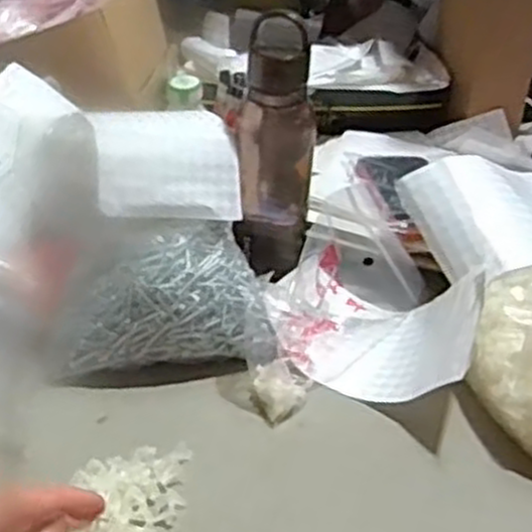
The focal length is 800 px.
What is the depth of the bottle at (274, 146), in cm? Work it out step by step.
Edges: (274, 11), (274, 280)
Actual span: about 22.5 cm
Span in pixels = 280 - 11 = 269 px
Distance = focal length * actual span / span in pixels = 800 * 22.5 / 269 = 66.9 cm
